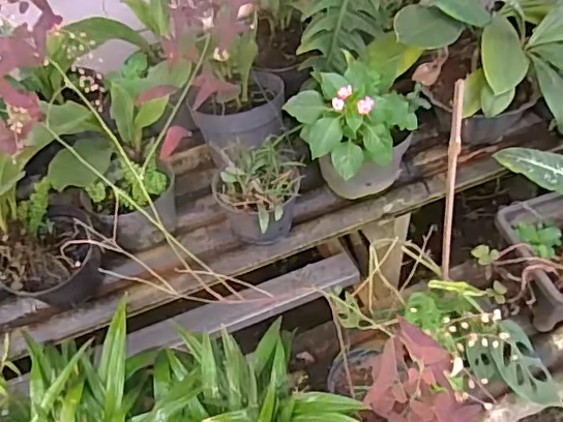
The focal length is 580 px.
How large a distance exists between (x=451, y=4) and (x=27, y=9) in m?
0.724

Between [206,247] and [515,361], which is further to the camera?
[206,247]

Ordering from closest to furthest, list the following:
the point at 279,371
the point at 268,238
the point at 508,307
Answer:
the point at 279,371
the point at 268,238
the point at 508,307

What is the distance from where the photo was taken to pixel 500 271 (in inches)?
46.46

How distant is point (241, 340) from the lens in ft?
3.464

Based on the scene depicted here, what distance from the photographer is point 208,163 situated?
1.232 m

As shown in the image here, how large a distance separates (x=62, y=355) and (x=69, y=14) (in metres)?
0.719

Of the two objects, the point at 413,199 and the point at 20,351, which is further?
the point at 413,199

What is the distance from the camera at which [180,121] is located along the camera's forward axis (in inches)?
45.73

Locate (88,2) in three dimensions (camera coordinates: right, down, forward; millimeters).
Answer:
(-419, -453, 1258)

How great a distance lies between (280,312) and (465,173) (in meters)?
0.450

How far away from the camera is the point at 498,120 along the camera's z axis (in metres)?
1.071

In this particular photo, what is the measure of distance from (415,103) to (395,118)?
0.260 feet

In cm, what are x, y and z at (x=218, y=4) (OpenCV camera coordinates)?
(-8.4, -27.6, 77.5)

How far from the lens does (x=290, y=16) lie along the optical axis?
1189 mm

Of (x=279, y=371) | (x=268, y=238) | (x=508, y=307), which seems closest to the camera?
(x=279, y=371)

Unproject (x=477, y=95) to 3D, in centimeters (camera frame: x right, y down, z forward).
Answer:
(34.5, -20.3, 102.0)

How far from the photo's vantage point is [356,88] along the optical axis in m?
0.880

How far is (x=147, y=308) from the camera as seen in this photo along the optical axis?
1.021m

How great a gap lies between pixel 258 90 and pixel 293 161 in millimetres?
232

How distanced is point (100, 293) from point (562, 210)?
968 millimetres

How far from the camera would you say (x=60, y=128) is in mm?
859

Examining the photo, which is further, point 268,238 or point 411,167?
point 411,167
